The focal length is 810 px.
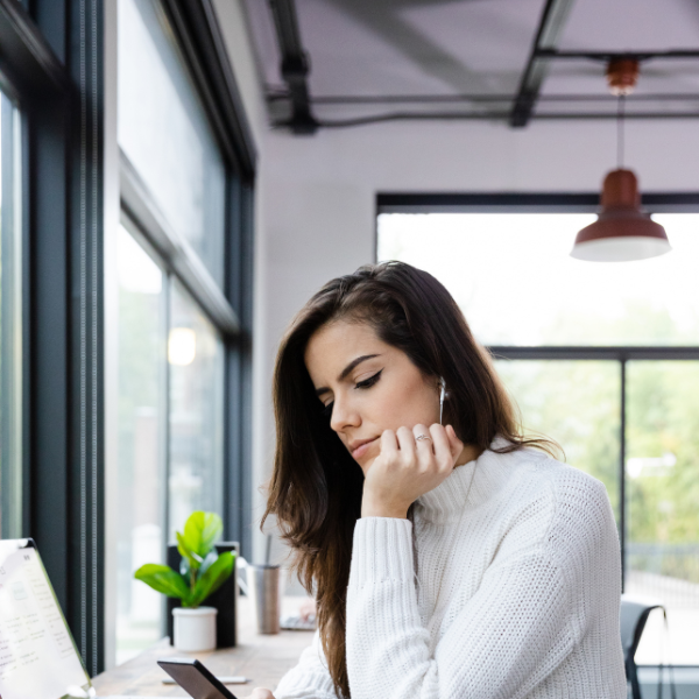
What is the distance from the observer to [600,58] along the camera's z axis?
12.3ft

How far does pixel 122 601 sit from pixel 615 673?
134cm

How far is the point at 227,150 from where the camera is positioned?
356 centimetres

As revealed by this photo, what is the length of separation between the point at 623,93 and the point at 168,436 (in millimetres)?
2844

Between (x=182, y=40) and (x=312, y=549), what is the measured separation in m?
1.79

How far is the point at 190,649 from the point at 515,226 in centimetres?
307

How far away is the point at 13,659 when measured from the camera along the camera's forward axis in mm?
1001

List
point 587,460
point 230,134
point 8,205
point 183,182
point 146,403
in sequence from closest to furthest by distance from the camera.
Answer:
1. point 8,205
2. point 146,403
3. point 183,182
4. point 230,134
5. point 587,460

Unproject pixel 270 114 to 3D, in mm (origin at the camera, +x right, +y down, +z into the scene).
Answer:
(-407, -1215, 4207)

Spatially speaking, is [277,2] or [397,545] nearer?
[397,545]

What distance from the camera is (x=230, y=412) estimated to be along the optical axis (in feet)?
12.3

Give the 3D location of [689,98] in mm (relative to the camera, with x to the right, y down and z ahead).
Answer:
(1726, -1276, 4133)

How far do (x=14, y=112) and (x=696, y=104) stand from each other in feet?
12.1

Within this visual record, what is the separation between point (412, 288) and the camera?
128 centimetres

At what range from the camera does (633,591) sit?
4.14 meters

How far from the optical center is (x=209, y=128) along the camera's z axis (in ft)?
10.7

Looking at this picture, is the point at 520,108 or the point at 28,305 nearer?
the point at 28,305

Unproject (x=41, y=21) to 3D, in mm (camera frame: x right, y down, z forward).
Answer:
(-569, -605, 1501)

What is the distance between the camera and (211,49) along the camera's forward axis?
269cm

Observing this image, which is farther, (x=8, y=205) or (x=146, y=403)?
(x=146, y=403)

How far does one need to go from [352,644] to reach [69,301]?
0.80m

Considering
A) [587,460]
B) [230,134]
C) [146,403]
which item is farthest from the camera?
[587,460]

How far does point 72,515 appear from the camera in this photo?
1.45m
